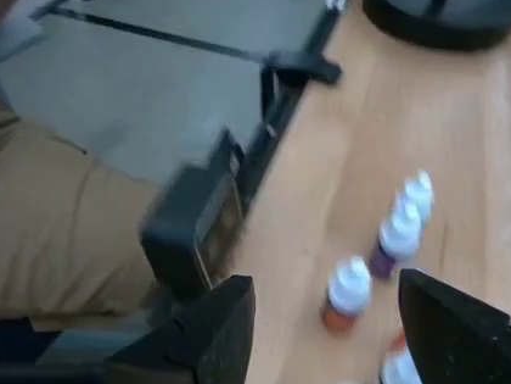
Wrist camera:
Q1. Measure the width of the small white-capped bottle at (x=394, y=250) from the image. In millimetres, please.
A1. 20 mm, roughly.

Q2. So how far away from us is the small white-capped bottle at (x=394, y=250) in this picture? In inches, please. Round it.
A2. About 7 in from the camera.

